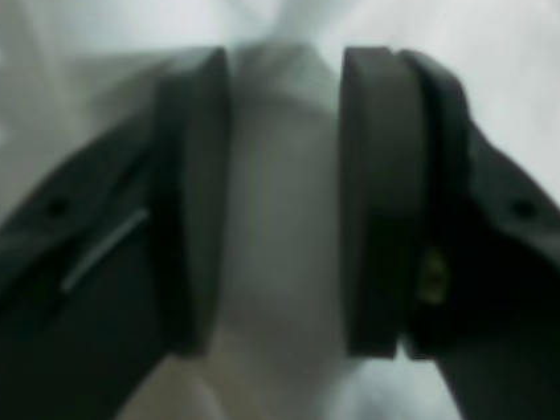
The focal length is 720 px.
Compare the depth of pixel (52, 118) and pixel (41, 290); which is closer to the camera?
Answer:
pixel (41, 290)
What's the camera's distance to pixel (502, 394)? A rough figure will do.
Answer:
around 0.08 meters
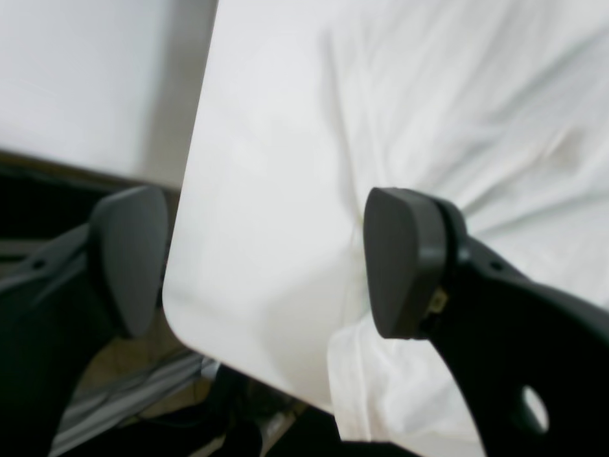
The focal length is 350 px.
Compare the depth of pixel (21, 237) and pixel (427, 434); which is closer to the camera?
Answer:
pixel (427, 434)
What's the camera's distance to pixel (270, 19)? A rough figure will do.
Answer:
around 0.31 meters
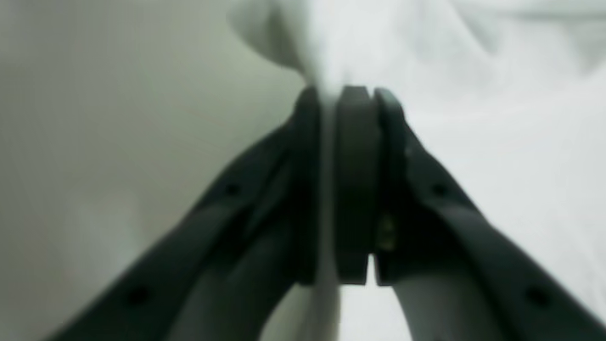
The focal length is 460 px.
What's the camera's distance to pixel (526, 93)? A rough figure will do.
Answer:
around 0.16 meters
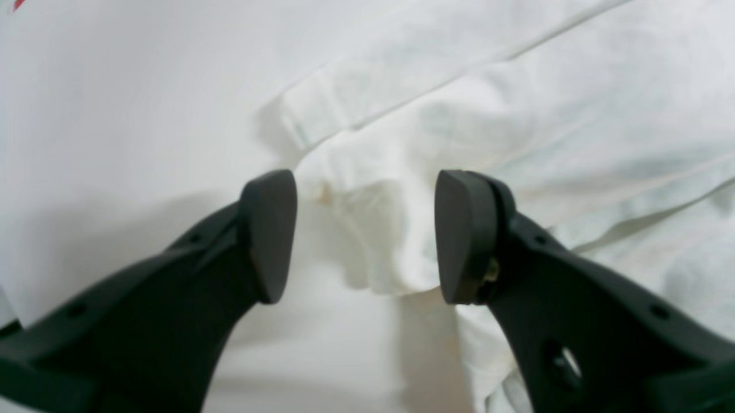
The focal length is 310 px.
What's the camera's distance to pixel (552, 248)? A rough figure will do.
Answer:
around 0.07 meters
